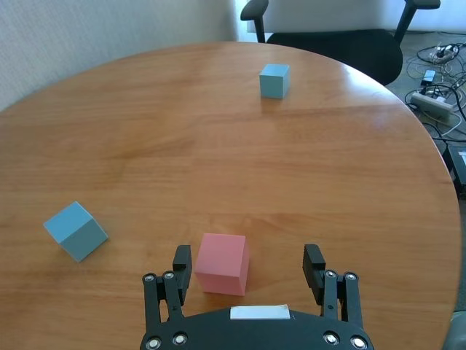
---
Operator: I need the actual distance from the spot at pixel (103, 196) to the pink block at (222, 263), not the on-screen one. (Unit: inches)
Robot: 6.4 in
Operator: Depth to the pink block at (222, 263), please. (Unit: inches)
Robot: 7.2 in
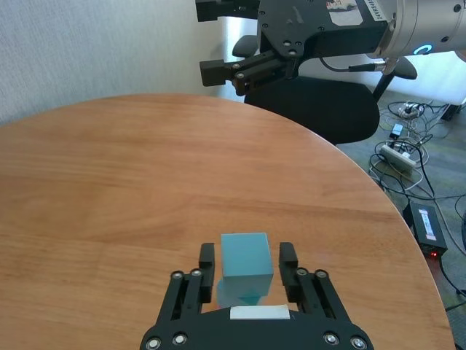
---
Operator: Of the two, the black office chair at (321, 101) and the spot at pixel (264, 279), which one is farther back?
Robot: the black office chair at (321, 101)
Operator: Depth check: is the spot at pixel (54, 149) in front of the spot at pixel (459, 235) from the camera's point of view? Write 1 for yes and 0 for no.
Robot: 1
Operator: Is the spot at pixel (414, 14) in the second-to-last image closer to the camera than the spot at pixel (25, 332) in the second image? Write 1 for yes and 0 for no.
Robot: 0
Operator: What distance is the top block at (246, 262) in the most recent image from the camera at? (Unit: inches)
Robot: 6.5 in
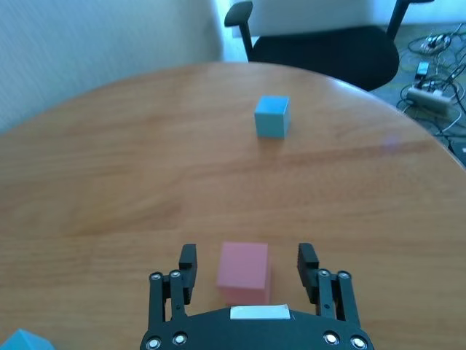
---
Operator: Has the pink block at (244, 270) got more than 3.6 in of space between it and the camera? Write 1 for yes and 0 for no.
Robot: 1
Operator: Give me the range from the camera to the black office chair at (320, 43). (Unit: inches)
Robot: 45.0 in
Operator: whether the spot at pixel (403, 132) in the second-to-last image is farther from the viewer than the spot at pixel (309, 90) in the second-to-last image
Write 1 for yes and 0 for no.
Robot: 1
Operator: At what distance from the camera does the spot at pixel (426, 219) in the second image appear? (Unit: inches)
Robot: 47.3 in
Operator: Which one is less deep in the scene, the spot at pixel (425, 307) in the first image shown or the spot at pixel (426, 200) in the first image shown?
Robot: the spot at pixel (425, 307) in the first image shown
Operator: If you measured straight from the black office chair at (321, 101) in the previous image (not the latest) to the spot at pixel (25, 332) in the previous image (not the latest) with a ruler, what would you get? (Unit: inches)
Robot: 46.1 in
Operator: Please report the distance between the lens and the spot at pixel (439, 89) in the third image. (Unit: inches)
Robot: 56.7 in
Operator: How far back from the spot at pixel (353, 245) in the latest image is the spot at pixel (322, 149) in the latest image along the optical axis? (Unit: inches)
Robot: 2.8 in
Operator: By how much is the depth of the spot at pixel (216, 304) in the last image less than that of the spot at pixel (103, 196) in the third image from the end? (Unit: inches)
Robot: 3.6 in
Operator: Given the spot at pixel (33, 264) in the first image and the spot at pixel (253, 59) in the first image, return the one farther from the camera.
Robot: the spot at pixel (253, 59) in the first image
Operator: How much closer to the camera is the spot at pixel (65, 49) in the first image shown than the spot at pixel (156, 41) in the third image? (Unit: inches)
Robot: 10.1 in
